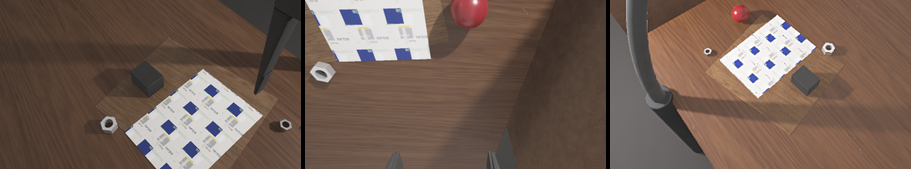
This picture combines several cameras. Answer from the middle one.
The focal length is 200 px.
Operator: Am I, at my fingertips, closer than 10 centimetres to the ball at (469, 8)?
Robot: No.
